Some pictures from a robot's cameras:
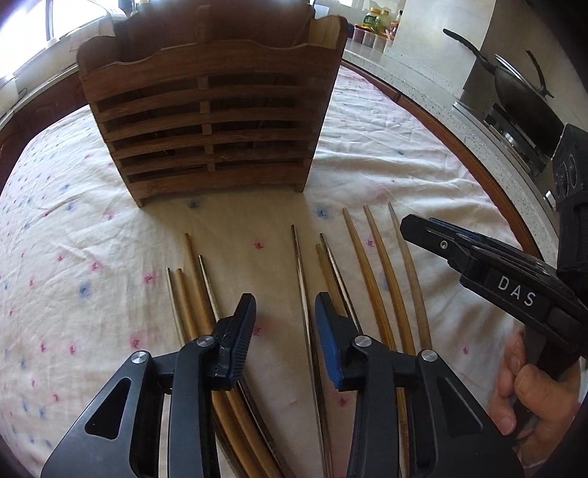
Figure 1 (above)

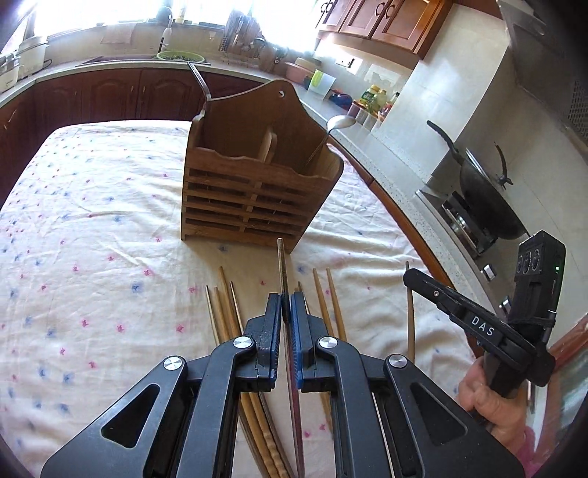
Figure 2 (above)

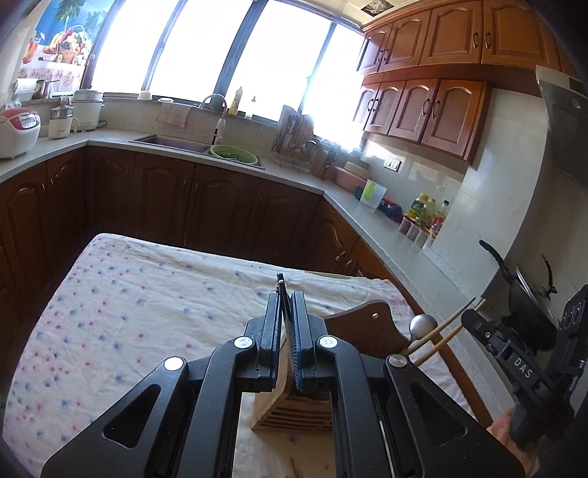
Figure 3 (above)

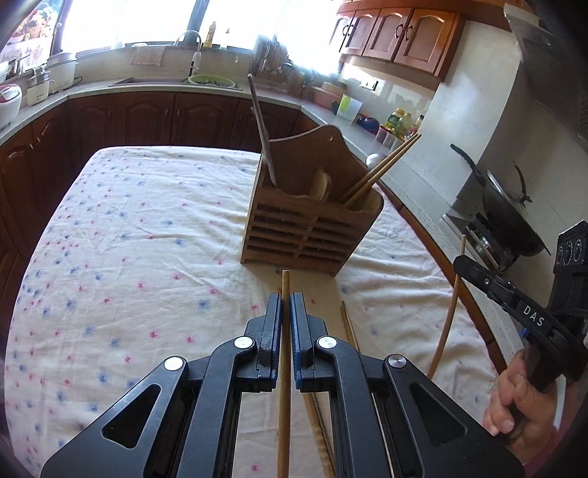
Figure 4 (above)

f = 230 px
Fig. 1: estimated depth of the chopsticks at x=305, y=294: 13.7 centimeters.
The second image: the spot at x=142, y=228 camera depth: 23.0 centimeters.
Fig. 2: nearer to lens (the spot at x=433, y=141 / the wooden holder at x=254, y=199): The wooden holder at x=254, y=199.
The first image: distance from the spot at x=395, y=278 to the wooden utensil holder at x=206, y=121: 16.4 centimeters.
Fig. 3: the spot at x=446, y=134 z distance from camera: 75.3 centimeters.
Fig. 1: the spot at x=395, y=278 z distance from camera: 15.0 centimeters.
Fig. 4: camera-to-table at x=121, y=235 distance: 25.7 centimeters.
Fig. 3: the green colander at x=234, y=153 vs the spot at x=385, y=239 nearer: The spot at x=385, y=239.
